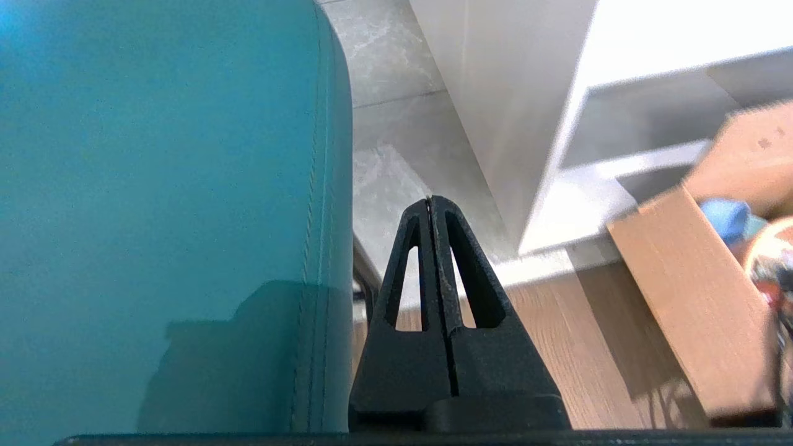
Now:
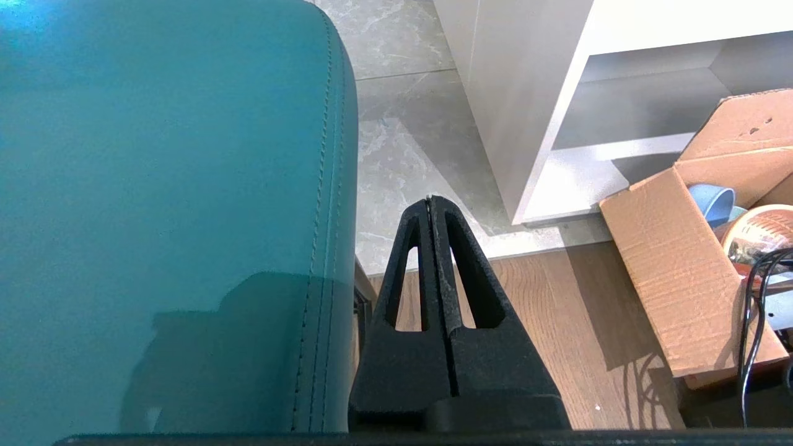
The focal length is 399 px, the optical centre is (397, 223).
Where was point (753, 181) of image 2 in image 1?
[767, 194]
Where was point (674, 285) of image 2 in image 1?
[695, 312]
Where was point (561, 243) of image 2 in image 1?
[571, 266]
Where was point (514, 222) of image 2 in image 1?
[520, 249]
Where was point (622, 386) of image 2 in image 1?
[649, 418]
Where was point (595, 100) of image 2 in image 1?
[593, 115]
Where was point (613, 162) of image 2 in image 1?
[619, 181]
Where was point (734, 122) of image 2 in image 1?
[744, 137]
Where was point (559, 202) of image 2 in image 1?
[565, 227]
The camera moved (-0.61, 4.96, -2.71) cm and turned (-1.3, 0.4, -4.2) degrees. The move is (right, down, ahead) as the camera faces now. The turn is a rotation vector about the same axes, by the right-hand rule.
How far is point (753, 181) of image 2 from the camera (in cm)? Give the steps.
Same point in image 1: (767, 194)
Lens distortion: too large to triangulate
Estimated depth ≈ 64.2 cm
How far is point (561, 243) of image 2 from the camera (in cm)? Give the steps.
Same point in image 1: (571, 266)
Lens distortion: small
With the camera's turn undone = (571, 266) rotated by (1.3, -0.4, 4.2) degrees = (564, 269)
Shift in y = 269 − 243 = 26 px
Pixels from centre = 269 − 223 = 46 px
Depth = (focal length × move down − pixels from centre × move ahead) / shift = (399 × 4.96 − 46 × (-2.71)) / 26 = (1979.04 − (-124.66)) / 26 = 2103.7 / 26 = 80.9 cm
